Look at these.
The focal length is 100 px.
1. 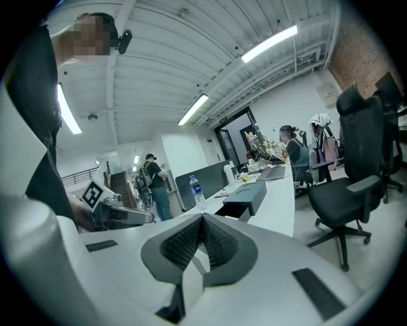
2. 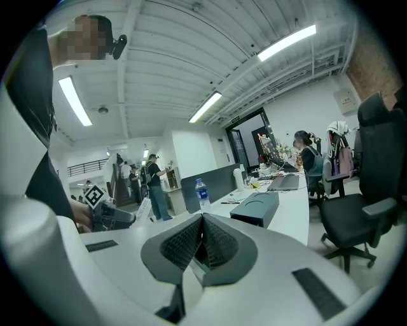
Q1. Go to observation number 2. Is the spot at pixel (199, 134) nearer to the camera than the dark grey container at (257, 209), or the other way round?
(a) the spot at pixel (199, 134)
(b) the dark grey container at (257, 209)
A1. b

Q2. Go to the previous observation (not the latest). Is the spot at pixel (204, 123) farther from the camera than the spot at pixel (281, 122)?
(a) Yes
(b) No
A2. a

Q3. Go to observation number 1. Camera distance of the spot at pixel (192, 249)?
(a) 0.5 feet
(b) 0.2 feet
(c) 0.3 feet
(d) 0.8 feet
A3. c

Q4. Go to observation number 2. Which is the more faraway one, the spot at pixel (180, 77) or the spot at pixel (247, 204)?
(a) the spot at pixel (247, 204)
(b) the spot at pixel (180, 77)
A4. b

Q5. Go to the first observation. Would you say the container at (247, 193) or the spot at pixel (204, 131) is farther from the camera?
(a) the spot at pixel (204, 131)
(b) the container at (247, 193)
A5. a

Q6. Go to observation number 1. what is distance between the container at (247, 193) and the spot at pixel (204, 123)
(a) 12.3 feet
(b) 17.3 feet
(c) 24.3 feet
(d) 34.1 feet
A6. a

